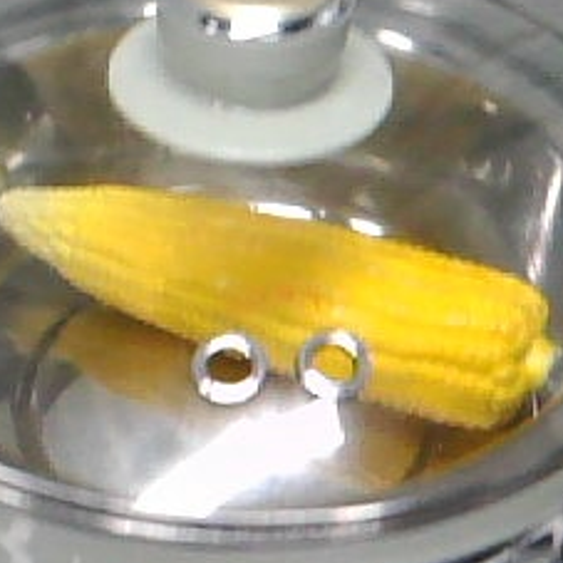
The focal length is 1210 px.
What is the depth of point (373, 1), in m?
0.39
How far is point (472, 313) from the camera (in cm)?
34.7
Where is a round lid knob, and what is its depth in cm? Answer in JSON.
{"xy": [251, 8], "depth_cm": 26.9}
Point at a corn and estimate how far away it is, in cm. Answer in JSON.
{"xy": [450, 328], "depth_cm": 34.6}
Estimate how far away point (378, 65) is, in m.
0.30
